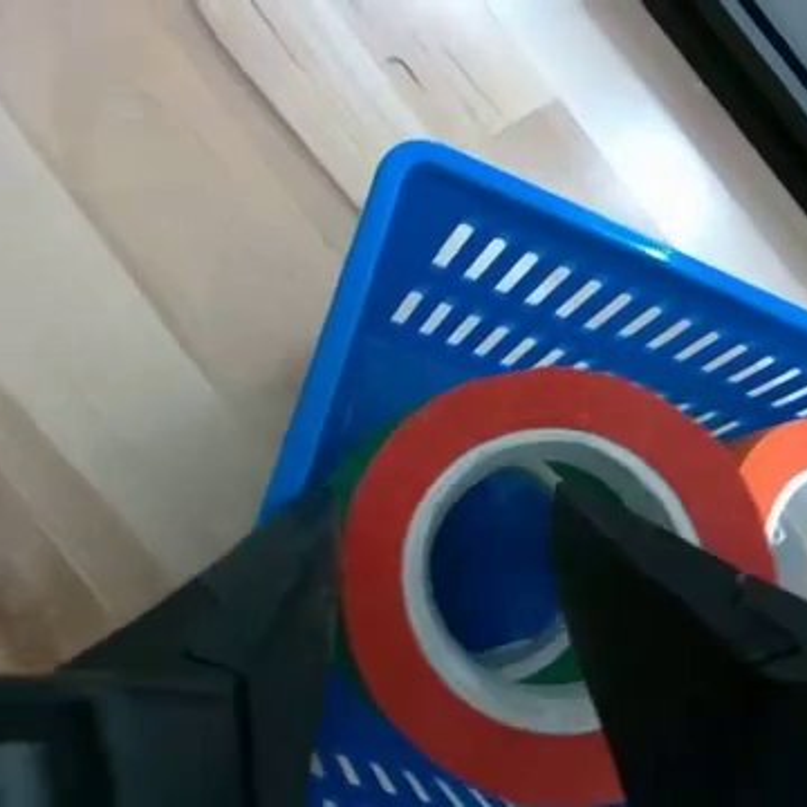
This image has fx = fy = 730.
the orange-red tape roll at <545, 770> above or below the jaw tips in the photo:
below
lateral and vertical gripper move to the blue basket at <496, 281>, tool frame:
right by 0.011 m, then up by 0.026 m
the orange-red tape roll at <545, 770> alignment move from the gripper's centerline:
right by 0.010 m, then down by 0.026 m
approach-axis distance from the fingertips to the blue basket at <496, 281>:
0.055 m
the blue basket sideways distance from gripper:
right by 0.011 m
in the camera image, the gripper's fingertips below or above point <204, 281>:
below
